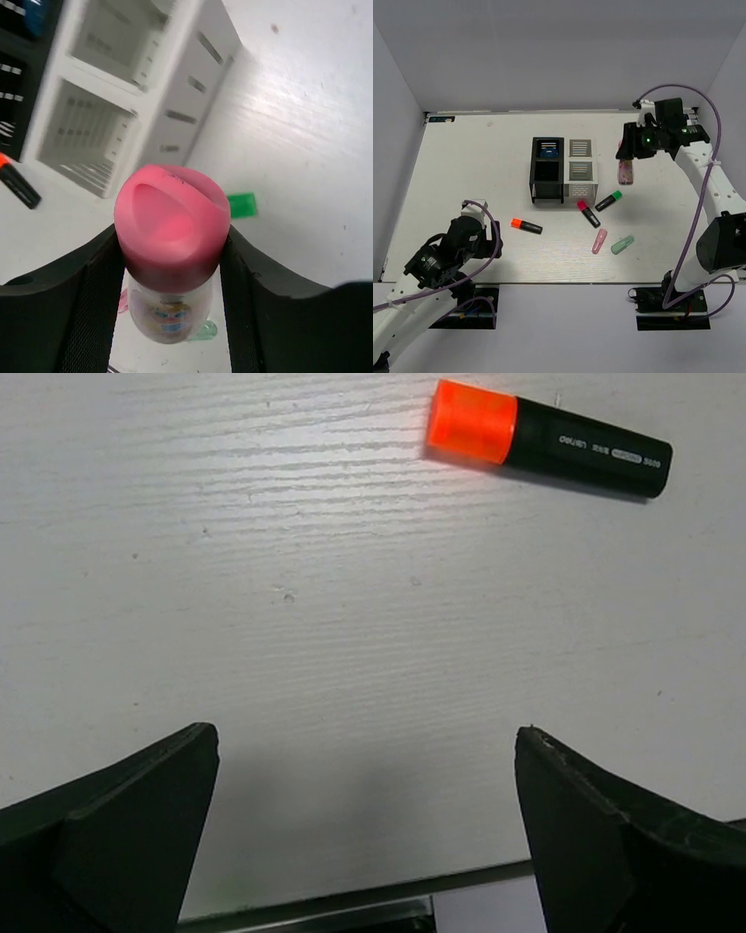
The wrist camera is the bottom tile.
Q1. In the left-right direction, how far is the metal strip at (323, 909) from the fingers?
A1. 0.022 m to the left

